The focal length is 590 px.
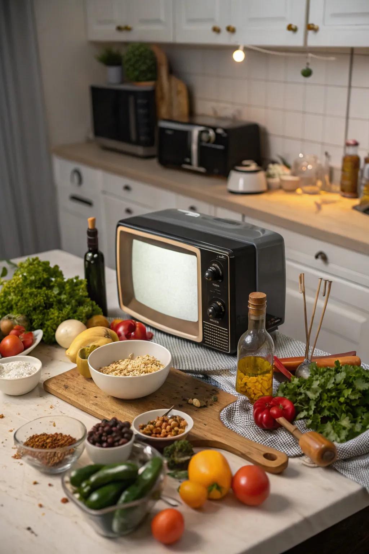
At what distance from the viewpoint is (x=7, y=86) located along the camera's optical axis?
3.45 meters

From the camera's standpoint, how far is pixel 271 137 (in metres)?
3.16

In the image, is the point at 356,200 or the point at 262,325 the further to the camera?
the point at 356,200

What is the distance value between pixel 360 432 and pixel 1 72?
3.05 meters

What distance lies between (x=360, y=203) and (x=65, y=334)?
1.53 metres

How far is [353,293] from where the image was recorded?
7.25ft

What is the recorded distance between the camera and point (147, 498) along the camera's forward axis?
2.90 feet

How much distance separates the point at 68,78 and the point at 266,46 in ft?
4.90

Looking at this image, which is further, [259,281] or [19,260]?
[19,260]

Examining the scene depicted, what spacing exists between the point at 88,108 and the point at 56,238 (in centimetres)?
89

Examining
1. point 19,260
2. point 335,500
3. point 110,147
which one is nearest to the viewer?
point 335,500

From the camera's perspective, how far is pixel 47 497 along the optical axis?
3.26 feet

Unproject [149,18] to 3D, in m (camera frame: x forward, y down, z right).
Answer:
(3.21, -1.40, -0.19)

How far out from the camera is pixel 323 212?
245 cm

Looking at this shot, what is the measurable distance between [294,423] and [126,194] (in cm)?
230

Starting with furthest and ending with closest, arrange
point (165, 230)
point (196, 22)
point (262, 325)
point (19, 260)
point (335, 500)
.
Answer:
1. point (196, 22)
2. point (19, 260)
3. point (165, 230)
4. point (262, 325)
5. point (335, 500)

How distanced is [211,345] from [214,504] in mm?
549

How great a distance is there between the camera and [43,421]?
1.12m

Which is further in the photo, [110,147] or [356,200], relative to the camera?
[110,147]

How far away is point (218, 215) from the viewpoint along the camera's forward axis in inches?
108

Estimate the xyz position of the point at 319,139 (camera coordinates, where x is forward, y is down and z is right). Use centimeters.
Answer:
(292, -68, 67)

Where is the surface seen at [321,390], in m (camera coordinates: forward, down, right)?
(1.18, 0.22, 0.27)

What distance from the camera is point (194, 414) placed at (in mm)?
1221
